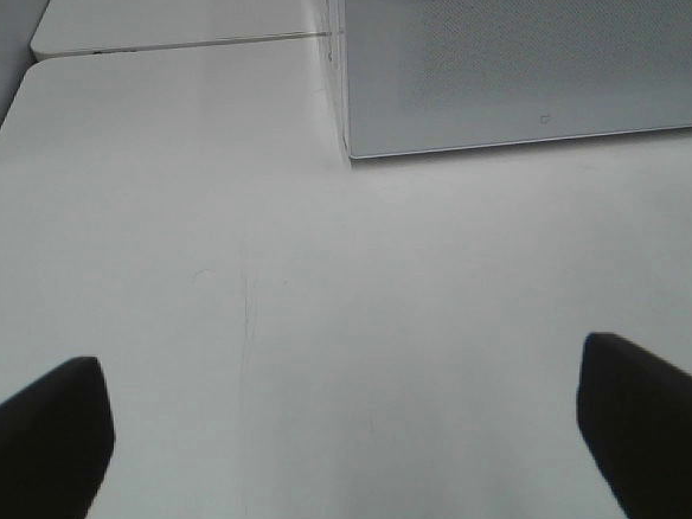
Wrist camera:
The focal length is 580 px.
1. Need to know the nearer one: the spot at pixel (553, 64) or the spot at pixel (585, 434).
spot at pixel (585, 434)
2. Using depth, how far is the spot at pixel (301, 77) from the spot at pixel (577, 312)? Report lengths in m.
0.383
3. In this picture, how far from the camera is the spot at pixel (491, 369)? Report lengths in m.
0.398
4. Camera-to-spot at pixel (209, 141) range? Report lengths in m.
0.571
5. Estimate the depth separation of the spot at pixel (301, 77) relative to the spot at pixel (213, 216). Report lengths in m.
0.131
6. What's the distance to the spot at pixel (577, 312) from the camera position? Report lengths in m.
0.423
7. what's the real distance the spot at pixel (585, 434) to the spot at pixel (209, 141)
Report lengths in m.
0.507
